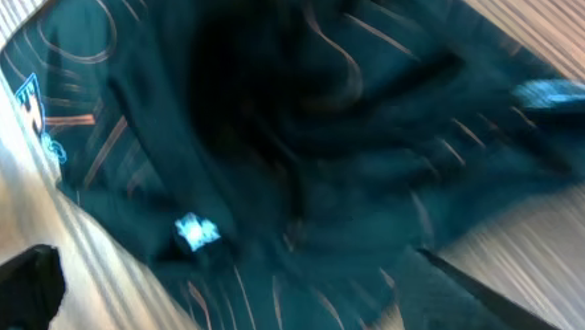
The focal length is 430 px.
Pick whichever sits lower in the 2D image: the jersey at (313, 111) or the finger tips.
the finger tips
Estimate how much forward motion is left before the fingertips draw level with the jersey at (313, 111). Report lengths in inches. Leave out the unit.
4.3
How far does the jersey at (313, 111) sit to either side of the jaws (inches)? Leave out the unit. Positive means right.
+1.5
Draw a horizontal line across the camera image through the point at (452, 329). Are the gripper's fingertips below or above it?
above
